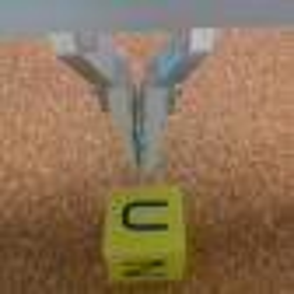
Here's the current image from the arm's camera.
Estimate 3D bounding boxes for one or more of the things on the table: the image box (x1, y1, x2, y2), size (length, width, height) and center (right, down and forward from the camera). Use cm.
- yellow letter cube: [105, 186, 186, 284]; [3.5, 3.1, 4.3]; [-0.1, 4.3, 17.6] cm

